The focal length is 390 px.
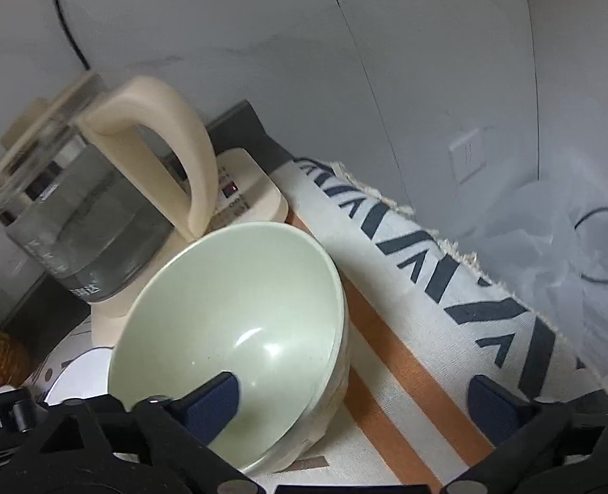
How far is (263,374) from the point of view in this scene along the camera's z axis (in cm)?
24.8

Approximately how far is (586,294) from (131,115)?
80.7cm

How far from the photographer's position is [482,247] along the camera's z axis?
756 millimetres

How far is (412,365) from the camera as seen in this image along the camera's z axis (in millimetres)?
206

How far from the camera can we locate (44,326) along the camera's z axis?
41.8cm

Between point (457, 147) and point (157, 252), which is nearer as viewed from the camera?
point (157, 252)

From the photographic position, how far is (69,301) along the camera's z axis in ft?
1.379

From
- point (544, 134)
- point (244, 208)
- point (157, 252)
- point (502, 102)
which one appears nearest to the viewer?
point (157, 252)

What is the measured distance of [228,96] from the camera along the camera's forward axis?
1.468 feet

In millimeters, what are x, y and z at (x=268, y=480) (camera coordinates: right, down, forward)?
(-24, 134, 198)

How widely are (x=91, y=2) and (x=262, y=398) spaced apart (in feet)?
1.371

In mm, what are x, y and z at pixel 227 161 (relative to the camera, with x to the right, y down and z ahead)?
(-83, -93, 411)

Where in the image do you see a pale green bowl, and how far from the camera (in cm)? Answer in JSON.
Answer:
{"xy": [238, 315], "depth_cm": 26.0}

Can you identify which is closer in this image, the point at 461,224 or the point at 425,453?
the point at 425,453

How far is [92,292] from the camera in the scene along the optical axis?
0.954ft

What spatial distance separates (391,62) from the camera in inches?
20.43

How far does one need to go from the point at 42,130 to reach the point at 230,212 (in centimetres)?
17.8

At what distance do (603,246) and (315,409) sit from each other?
31.77 inches
